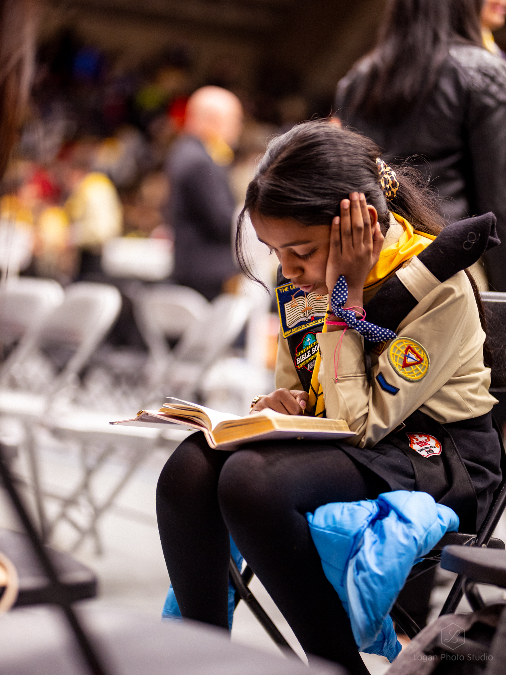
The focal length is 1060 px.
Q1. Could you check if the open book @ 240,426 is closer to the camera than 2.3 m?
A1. yes

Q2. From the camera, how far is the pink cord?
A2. about 1.28 m

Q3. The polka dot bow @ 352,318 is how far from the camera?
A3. about 1.27 m

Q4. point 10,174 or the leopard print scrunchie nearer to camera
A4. point 10,174

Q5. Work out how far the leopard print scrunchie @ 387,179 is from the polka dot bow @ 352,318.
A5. about 0.20 m

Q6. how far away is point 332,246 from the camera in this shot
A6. about 1.29 m

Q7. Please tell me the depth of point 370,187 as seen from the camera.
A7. about 1.32 m

